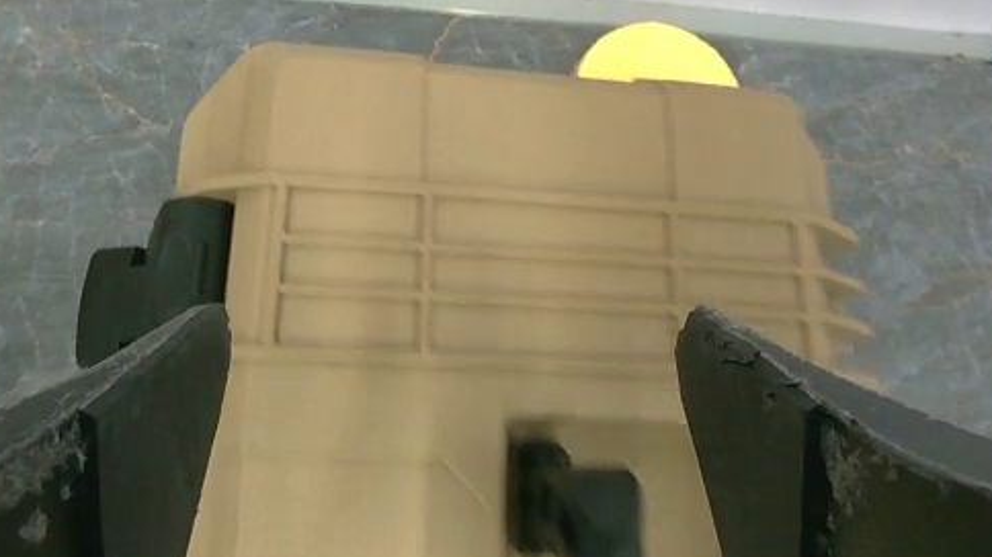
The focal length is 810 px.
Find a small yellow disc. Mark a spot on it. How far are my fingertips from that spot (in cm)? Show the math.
Where the fingertips would meet: pixel (450, 325), depth ≈ 14.9 cm
Small yellow disc: pixel (640, 52), depth ≈ 50.9 cm
Ahead = object depth − fingertip depth = 50.9 − 14.9 = 36.0 cm
Right of the fingertips ≈ 11.5 cm
Down from the fingertips ≈ -13.1 cm
Distance = √(ahead² + right² + down²) = √(36.0² + 11.5² + (-13.1)²) = 40.0 cm
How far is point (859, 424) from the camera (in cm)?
8.9
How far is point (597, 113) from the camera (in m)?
0.287
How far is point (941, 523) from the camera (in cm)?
7.0
